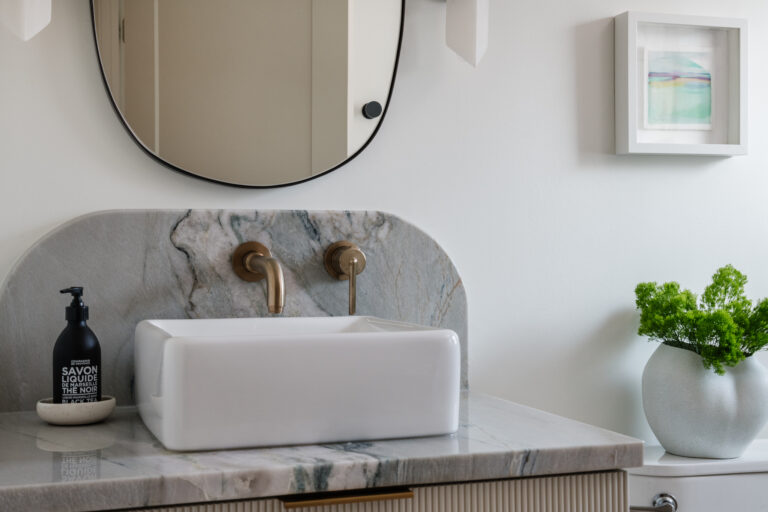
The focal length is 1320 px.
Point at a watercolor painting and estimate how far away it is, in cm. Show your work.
Position in the image: (679, 90)
Endpoints: (675, 51), (682, 129)
Size in pixels = sqrt((682 - 675)^2 + (129 - 51)^2) = 78 px
Actual size: about 14.8 cm
Depth = focal length * actual size / size in pixels = 1320 * 14.8 / 78 = 250.5 cm
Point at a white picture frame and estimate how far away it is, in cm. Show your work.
Position in the image: (680, 84)
Endpoints: (660, 14), (701, 154)
Size in pixels = sqrt((701 - 660)^2 + (154 - 14)^2) = 146 px
Actual size: about 27.5 cm
Depth = focal length * actual size / size in pixels = 1320 * 27.5 / 146 = 248.6 cm
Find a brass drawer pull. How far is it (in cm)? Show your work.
Position in the image: (347, 498)
Endpoints: (283, 503), (412, 493)
Size in pixels = sqrt((412 - 283)^2 + (503 - 493)^2) = 129 px
Actual size: about 16.8 cm
Depth = focal length * actual size / size in pixels = 1320 * 16.8 / 129 = 171.9 cm
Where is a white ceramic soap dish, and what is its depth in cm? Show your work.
Position in the image: (75, 411)
Endpoints: (37, 413), (114, 408)
Size in pixels = sqrt((114 - 37)^2 + (413 - 408)^2) = 77 px
Actual size: about 11.4 cm
Depth = focal length * actual size / size in pixels = 1320 * 11.4 / 77 = 195.4 cm
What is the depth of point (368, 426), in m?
1.837
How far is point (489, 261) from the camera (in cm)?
237.7
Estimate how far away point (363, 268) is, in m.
2.223
